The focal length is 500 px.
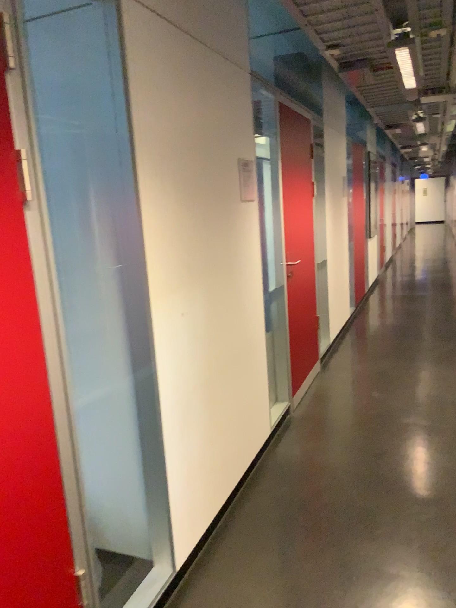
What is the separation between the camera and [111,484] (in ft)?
6.71

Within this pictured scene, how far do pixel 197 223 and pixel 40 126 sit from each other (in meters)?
0.70

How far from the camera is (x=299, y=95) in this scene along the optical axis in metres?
3.88

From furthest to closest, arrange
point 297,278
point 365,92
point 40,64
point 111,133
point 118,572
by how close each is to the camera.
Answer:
point 365,92 > point 297,278 > point 118,572 > point 40,64 > point 111,133

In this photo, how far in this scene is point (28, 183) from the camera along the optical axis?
4.01 feet

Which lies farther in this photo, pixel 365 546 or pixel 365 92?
pixel 365 92

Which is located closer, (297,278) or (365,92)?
(297,278)

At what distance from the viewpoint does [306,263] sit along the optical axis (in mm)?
3959

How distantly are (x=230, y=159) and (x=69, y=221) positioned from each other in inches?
37.4

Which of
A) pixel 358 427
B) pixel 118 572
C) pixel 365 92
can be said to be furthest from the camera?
pixel 365 92

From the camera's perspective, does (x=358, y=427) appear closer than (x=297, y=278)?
Yes

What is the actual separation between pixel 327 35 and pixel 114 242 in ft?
5.96

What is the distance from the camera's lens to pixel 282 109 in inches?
141

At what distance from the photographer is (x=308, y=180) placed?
404 cm

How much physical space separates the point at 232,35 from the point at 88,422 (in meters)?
1.99

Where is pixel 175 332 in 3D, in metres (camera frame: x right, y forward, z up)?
(-0.20, 1.97, -0.14)

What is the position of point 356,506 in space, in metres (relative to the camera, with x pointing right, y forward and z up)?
(0.62, 2.42, -1.00)

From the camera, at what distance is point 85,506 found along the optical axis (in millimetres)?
2100

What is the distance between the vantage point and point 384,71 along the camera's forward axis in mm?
3494

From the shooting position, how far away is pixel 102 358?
1.94 m

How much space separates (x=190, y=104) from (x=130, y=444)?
4.56ft

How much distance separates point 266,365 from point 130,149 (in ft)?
5.65

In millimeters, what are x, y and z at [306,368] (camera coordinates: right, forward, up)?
(626, 3969, -559)
